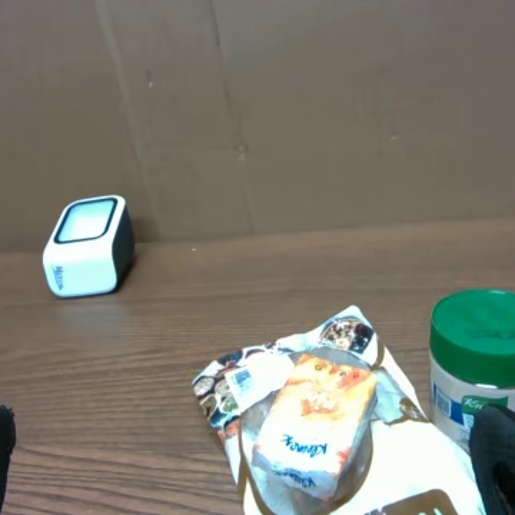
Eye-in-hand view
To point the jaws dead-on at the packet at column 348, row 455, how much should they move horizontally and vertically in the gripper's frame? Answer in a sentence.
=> Move the gripper 0.050 m to the right and 0.122 m down.
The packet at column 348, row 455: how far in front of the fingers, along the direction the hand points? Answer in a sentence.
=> The forward offset of the packet at column 348, row 455 from the gripper's fingertips along the gripper's axis is 0.103 m.
